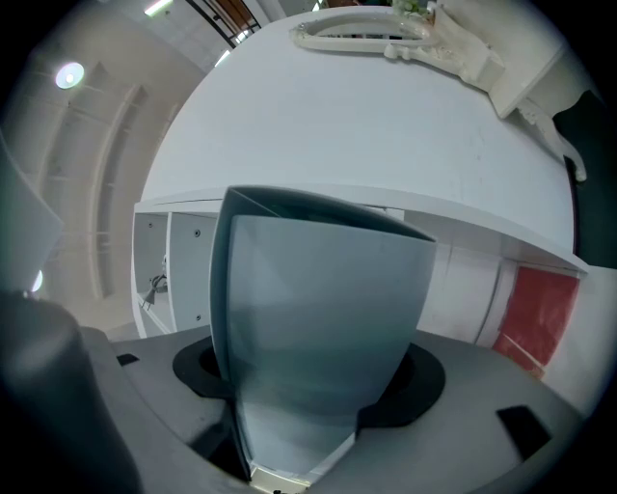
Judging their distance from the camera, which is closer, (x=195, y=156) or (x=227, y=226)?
(x=227, y=226)

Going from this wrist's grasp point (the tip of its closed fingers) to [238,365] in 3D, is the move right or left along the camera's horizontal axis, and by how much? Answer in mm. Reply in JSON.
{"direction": "left", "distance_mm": 28}

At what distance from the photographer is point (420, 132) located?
0.259 meters

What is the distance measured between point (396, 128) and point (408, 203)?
1.188 ft

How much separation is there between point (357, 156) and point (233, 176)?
37.9 cm

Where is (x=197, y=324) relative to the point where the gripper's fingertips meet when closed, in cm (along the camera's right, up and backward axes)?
(-23.7, -11.9, -15.0)

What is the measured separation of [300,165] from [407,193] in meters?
0.325

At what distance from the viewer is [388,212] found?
0.339 ft

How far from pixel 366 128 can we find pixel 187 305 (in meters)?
0.590

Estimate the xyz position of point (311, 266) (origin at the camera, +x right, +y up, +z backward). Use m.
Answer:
(0.002, -0.007, -0.050)

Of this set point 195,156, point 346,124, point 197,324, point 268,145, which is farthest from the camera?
point 195,156

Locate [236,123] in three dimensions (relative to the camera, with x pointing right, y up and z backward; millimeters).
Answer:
(-275, 489, -433)

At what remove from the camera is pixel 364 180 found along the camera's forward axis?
12.15 inches

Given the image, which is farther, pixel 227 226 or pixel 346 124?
pixel 346 124

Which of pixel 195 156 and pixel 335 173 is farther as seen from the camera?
pixel 195 156

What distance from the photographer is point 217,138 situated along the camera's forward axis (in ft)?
1.514

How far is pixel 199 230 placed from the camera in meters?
0.248

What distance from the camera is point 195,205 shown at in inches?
6.46

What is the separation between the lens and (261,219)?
0.173 feet

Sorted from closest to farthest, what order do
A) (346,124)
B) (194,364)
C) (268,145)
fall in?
(194,364)
(346,124)
(268,145)

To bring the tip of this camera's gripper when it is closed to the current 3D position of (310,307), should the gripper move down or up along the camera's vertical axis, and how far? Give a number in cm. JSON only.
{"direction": "up", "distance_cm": 3.1}

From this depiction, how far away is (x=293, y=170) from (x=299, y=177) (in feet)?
0.093

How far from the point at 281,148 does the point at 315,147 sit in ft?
0.346

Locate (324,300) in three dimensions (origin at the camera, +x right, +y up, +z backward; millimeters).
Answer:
(6, -19, -51)

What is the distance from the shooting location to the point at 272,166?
37.9 centimetres

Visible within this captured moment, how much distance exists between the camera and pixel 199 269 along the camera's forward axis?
261mm

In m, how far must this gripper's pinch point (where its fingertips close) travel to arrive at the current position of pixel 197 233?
0.264
